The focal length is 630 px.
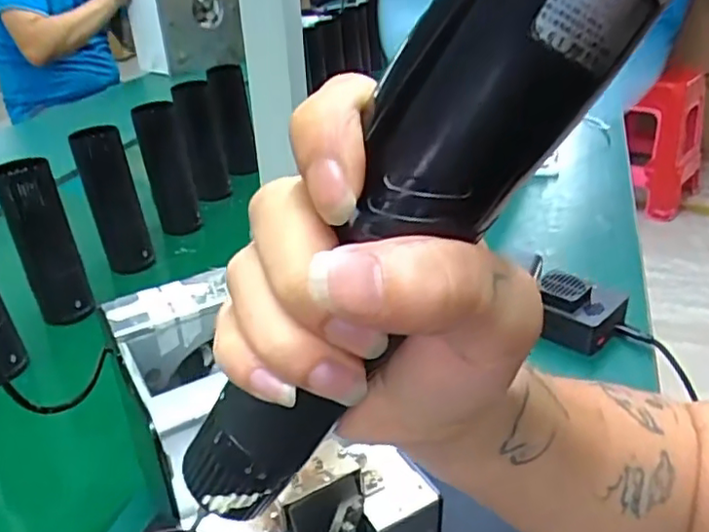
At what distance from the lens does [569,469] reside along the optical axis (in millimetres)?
274

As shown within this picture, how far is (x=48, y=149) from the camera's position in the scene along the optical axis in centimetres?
176.3

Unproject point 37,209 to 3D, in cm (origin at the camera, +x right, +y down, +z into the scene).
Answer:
(-31.1, -5.5, 60.5)

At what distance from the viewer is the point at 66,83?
73.32 inches

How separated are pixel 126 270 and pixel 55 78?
1.391 m

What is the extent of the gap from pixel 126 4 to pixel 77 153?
4.322 ft

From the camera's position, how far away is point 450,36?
133mm

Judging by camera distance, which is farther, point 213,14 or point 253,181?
point 213,14

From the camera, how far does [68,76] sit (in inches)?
73.75

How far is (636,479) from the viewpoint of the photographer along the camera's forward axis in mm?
290

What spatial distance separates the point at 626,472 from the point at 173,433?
0.205m

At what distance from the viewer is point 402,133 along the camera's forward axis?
0.143 meters

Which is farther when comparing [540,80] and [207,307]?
[207,307]

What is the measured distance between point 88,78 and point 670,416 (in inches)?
76.02

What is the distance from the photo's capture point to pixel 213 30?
1.962 meters

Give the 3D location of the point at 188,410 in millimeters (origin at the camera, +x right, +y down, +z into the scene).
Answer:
(-80, 70, 301)

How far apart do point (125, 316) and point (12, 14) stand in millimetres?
1748

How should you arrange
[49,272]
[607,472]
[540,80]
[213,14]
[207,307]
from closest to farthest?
[540,80]
[607,472]
[207,307]
[49,272]
[213,14]

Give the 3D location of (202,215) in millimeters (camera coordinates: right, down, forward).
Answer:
(-211, -69, 864)

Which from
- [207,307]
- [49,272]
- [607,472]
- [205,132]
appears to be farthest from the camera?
[205,132]

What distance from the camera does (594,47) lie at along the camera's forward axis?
0.129 m

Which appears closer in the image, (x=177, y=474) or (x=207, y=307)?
(x=177, y=474)

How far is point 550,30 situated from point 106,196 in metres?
0.677
